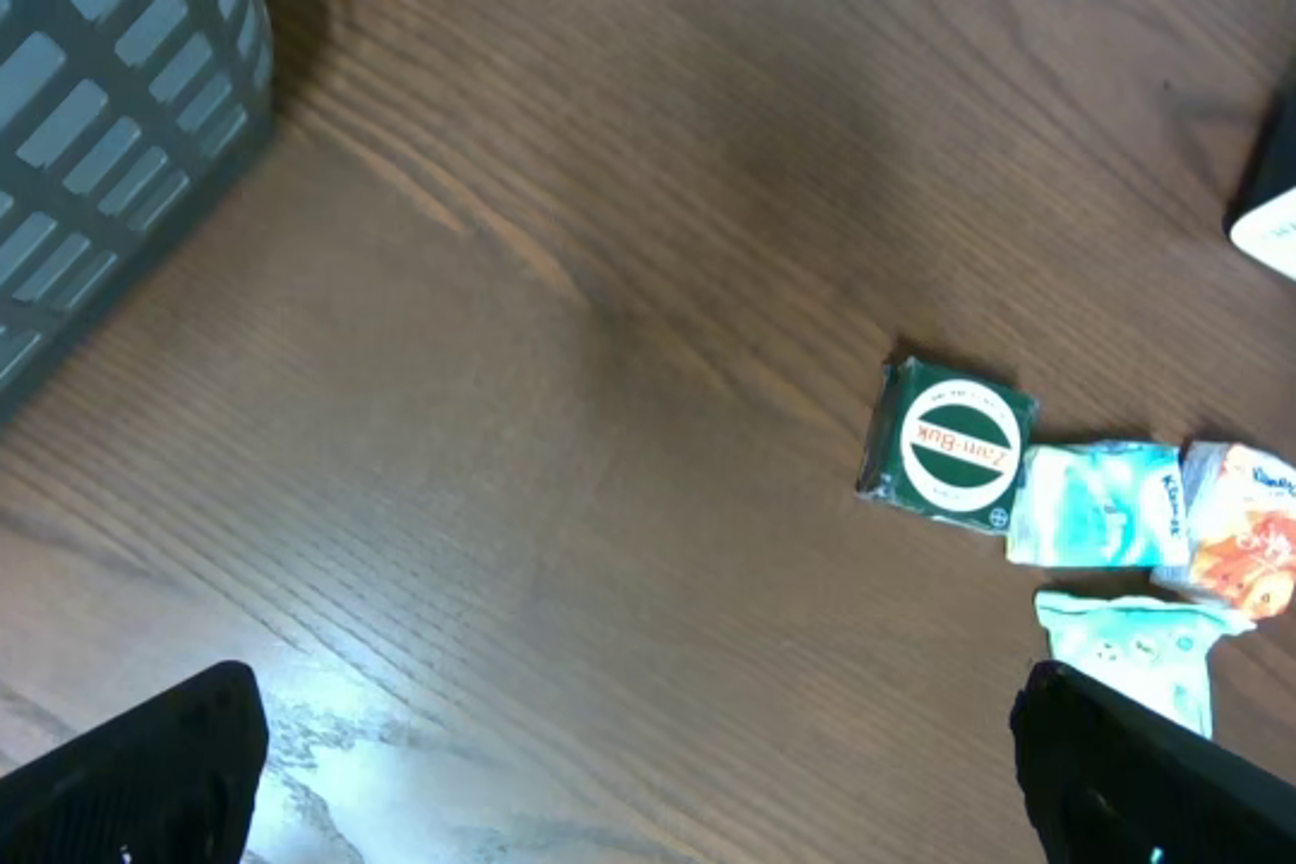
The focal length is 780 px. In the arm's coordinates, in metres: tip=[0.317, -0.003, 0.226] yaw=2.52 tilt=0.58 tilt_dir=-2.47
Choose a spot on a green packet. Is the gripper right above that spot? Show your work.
Green packet: pixel (949, 433)
Going straight down, the gripper lands at: (531, 570)
Offset right in the picture ≈ 0.172 m
Offset up in the picture ≈ 0.058 m
Picture right, in the arm's axes = (cos(yaw), sin(yaw)) = (cos(2.52), sin(2.52)) = (-0.813, 0.582)
Picture up, in the arm's axes = (-sin(yaw), cos(yaw)) = (-0.582, -0.813)
Move = offset right × picture right + offset up × picture up = 0.172 × (-0.813, 0.582) + 0.058 × (-0.582, -0.813) = (-0.174, 0.053) m
New position = tip + move = (0.317, -0.003) + (-0.174, 0.053) = (0.143, 0.050) m
Distance to move = √((-0.174)² + 0.053²) = 0.182 m
Lined up (within 0.02 m)? 0.182 ≥ 0.02, so no
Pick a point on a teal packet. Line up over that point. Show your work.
Teal packet: pixel (1098, 517)
Going straight down, the gripper lands at: (531, 570)
Offset right in the picture ≈ 0.238 m
Offset up in the picture ≈ 0.023 m
Picture right, in the arm's axes = (cos(yaw), sin(yaw)) = (cos(2.52), sin(2.52)) = (-0.813, 0.582)
Picture up, in the arm's axes = (-sin(yaw), cos(yaw)) = (-0.582, -0.813)
Move = offset right × picture right + offset up × picture up = 0.238 × (-0.813, 0.582) + 0.023 × (-0.582, -0.813) = (-0.207, 0.120) m
New position = tip + move = (0.317, -0.003) + (-0.207, 0.120) = (0.110, 0.117) m
Distance to move = √((-0.207)² + 0.120²) = 0.239 m
Lined up before the move (within 0.02 m)? 0.239 ≥ 0.02, so no
